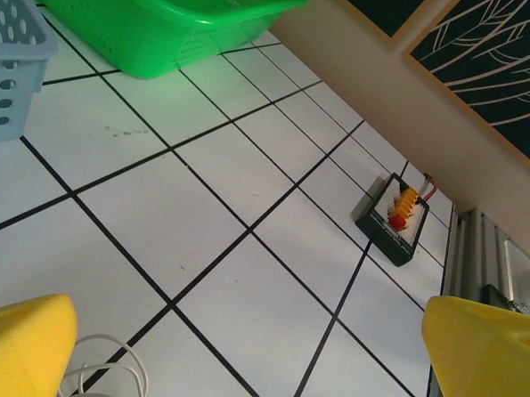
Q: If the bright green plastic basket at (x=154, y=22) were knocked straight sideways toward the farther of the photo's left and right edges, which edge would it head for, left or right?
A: right
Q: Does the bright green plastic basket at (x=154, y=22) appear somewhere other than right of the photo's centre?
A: yes
